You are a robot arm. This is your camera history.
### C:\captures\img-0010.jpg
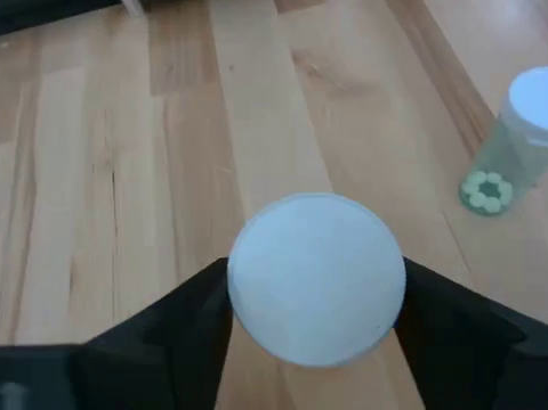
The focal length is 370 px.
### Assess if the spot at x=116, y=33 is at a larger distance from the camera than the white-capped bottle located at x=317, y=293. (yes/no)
yes

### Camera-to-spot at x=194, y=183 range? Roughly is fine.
roughly 19 cm

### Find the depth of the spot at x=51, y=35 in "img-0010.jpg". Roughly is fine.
roughly 27 cm

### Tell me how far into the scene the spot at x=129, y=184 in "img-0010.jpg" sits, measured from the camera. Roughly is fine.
roughly 19 cm

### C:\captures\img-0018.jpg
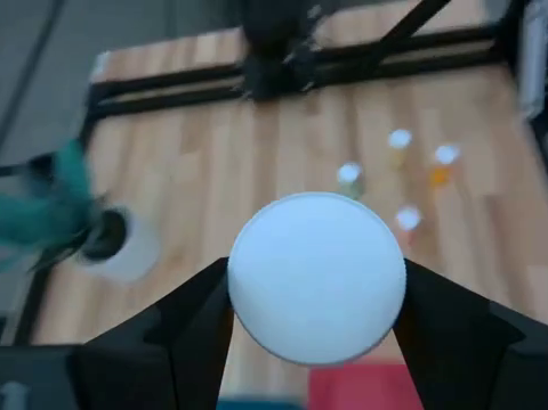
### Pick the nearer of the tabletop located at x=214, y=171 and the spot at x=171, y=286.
the spot at x=171, y=286

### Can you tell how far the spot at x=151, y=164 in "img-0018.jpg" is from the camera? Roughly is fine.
roughly 64 cm

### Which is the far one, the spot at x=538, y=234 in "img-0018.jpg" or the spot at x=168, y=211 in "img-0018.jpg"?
the spot at x=168, y=211 in "img-0018.jpg"

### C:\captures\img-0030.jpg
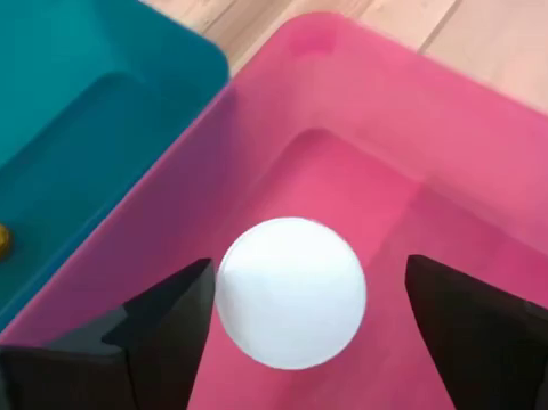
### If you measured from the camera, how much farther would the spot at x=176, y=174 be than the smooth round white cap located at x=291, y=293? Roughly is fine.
roughly 3 cm

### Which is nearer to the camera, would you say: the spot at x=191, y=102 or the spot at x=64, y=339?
the spot at x=64, y=339

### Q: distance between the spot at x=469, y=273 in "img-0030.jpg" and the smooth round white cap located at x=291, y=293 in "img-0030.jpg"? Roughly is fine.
roughly 11 cm

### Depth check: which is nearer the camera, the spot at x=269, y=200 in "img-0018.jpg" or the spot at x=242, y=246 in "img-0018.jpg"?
the spot at x=242, y=246 in "img-0018.jpg"

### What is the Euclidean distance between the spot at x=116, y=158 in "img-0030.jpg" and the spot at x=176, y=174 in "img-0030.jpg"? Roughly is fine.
roughly 9 cm

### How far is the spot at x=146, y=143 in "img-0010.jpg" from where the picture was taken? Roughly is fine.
roughly 21 cm

